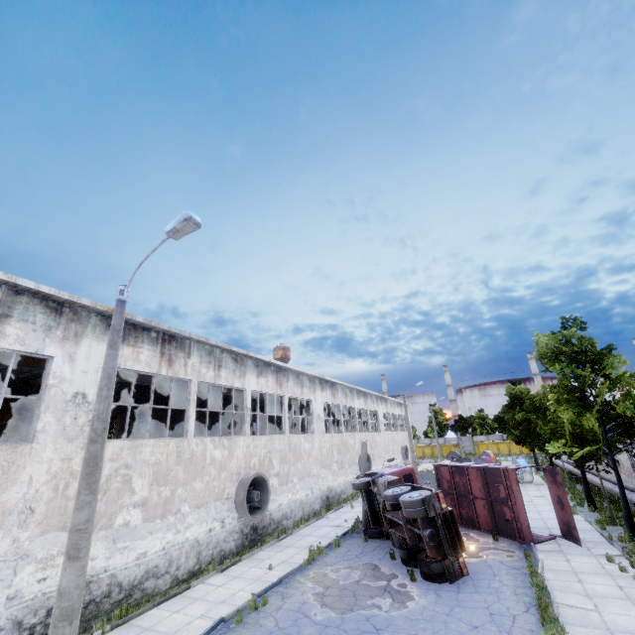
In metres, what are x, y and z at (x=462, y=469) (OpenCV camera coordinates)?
(8.13, 8.51, 17.75)

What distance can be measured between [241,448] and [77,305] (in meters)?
10.5

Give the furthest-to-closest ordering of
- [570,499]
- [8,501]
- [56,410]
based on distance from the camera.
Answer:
1. [570,499]
2. [56,410]
3. [8,501]

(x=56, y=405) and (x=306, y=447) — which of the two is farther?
(x=306, y=447)

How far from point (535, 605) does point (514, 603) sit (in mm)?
546

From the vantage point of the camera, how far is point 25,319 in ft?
32.4

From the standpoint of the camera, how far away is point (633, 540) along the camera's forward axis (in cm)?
1301

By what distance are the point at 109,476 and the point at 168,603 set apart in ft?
15.9

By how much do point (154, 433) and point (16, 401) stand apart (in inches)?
528

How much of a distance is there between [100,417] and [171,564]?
30.0 ft

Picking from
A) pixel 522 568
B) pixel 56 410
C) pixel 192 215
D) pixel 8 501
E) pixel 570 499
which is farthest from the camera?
pixel 570 499

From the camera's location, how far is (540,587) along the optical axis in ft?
31.4

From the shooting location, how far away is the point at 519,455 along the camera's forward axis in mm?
57594

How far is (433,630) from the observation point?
28.0 ft

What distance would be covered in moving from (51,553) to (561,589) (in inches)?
619

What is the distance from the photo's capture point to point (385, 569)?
12.7 meters

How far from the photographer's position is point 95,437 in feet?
22.4

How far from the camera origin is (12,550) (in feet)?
28.0

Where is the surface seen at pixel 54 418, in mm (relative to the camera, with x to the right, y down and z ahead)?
(-8284, 3167, 9984)

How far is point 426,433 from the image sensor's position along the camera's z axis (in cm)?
7788

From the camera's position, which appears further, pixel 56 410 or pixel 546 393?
pixel 546 393

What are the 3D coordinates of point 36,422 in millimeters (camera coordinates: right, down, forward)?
(-8576, 3191, 9680)

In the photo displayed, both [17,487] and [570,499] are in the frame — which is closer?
[17,487]
